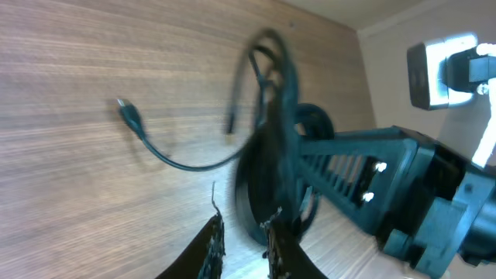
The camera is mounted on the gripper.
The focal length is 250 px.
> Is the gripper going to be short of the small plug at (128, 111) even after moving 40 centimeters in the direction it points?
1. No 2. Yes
1
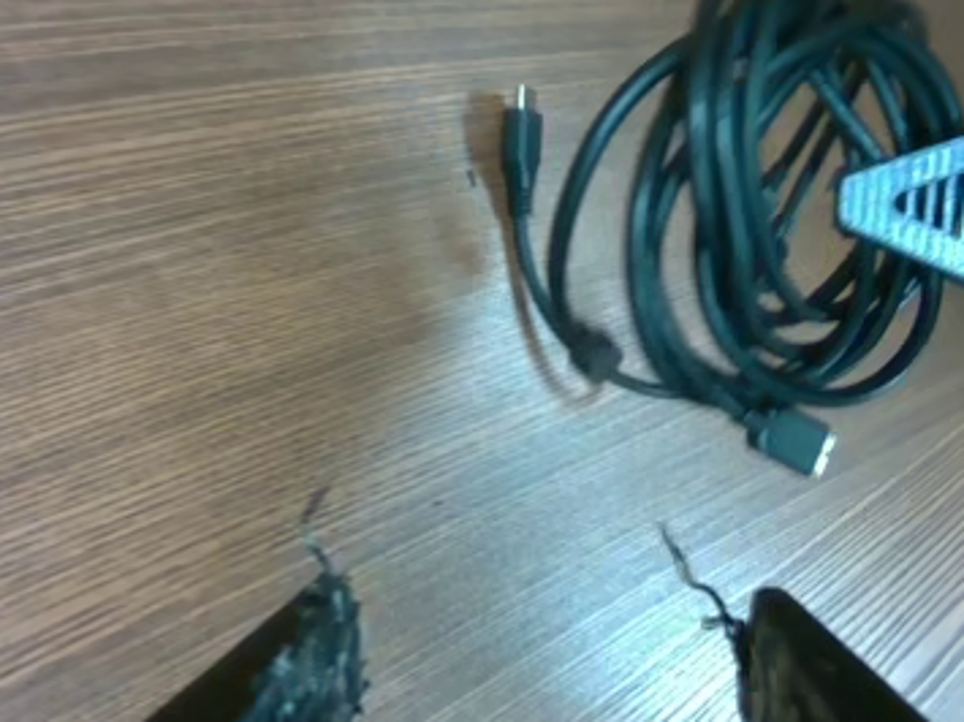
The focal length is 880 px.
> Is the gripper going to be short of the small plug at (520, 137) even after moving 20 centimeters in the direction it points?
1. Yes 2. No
1
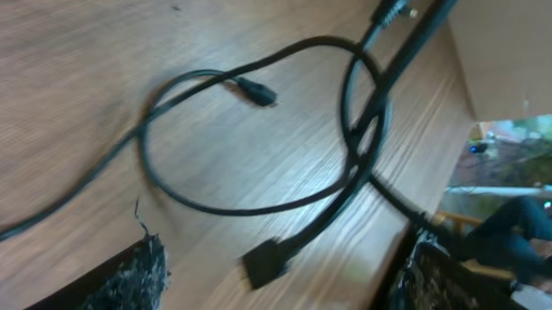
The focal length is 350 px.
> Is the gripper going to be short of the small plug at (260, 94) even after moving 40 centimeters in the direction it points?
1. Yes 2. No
2
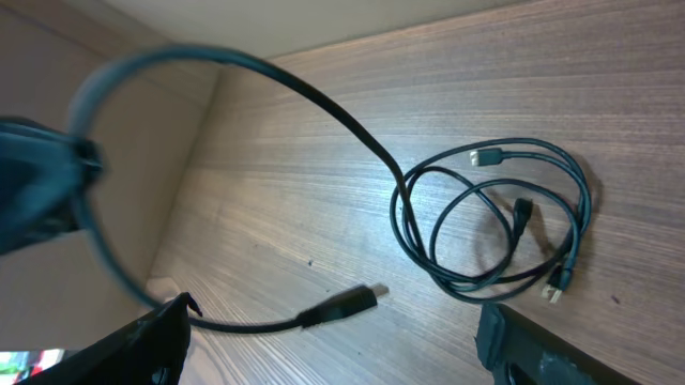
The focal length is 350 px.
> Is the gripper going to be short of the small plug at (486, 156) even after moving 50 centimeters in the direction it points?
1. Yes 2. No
2
